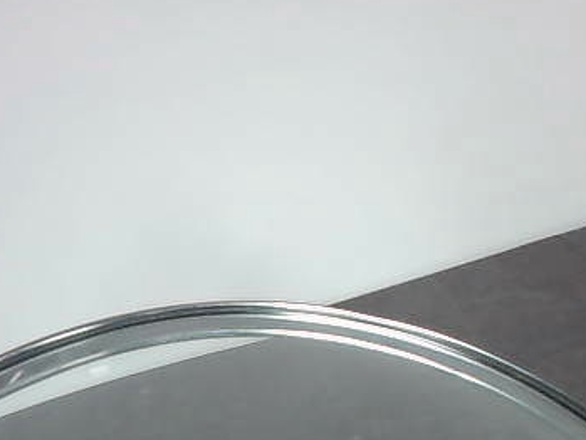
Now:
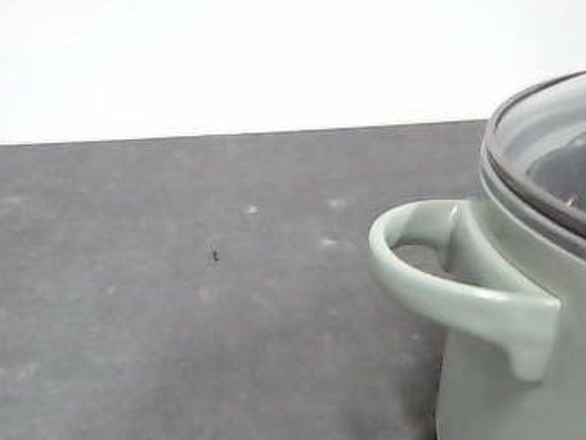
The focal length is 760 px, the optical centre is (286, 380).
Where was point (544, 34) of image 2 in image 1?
[397, 235]
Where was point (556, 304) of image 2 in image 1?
out of view
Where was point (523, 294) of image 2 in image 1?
out of view
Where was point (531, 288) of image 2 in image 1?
out of view
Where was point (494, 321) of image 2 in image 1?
out of view
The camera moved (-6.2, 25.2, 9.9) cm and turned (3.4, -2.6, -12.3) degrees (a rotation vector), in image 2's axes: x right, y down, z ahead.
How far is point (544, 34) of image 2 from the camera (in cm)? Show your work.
Same point in image 1: (397, 235)
Lens distortion: small
Corrected for the turn = (397, 235) rotated by (-3.4, 2.6, 12.3) degrees = (455, 310)
Parallax in y = 310 - 34 = 276 px
Pixels from centre = 310 - 380 = -70 px
Depth = (focal length · move down - pixels from centre · move ahead) / parallax = (760 · 25.2 - (-70) · 9.9) / 276 = (19152 - (-693)) / 276 = 19845 / 276 = 71.9 cm
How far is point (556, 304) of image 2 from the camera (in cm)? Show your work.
Same point in image 1: out of view, so can't triangulate
Depth by eye ≈ 18.6 cm
